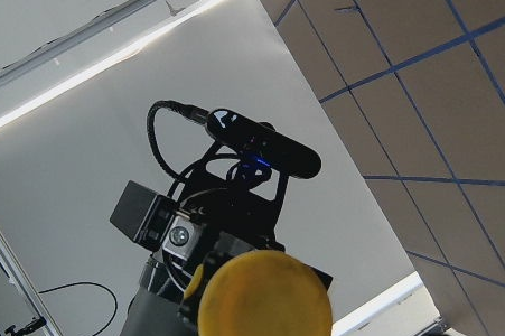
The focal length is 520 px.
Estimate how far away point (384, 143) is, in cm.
118.0
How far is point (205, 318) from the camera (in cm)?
15.6
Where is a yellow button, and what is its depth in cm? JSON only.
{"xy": [265, 309], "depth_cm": 15.2}
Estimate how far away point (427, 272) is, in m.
1.388
